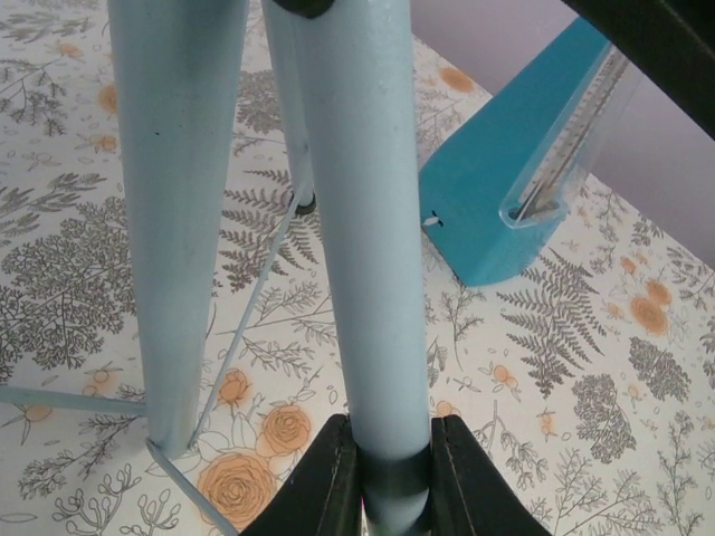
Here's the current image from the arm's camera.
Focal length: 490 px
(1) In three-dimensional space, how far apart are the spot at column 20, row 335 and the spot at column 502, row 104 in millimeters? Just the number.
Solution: 318
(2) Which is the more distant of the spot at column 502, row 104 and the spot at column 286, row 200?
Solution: spot at column 286, row 200
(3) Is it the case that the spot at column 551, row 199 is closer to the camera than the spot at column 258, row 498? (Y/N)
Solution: N
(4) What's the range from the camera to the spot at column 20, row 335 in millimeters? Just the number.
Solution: 264
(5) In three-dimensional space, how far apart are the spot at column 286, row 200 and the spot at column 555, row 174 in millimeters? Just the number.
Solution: 201
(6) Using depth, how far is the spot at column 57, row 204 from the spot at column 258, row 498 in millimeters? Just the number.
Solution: 221
